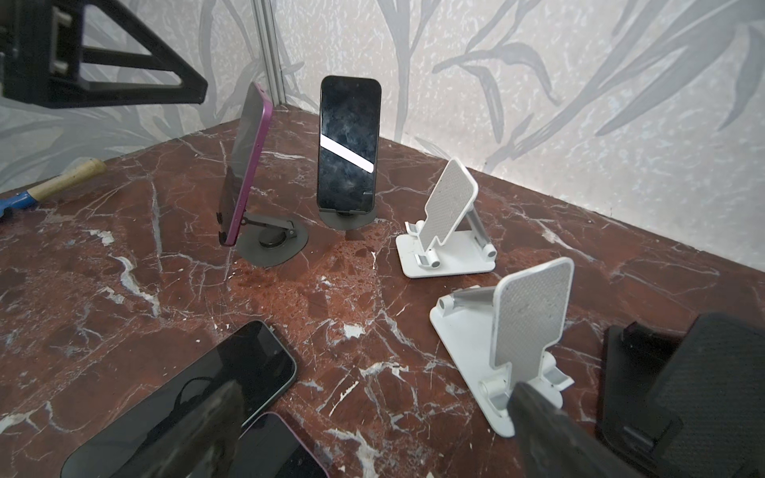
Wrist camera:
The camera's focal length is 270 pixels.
4.1 cm: is the black phone @ (349,108) wider than that? Write 1 for yes and 0 for no. 1
Length of the straight line joining the phone stand @ (431,251) and the black phone @ (349,108) in centimetres? Just the number. 18.3
Estimate the distance that separates the round stand @ (338,221) and the pale handle @ (89,170). Measure in centimetres. Just the number. 38.4
